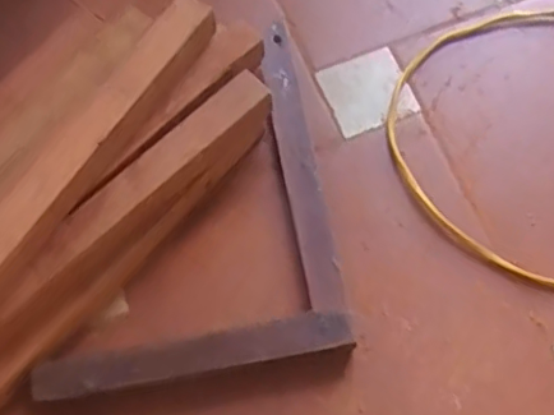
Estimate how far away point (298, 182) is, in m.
0.588
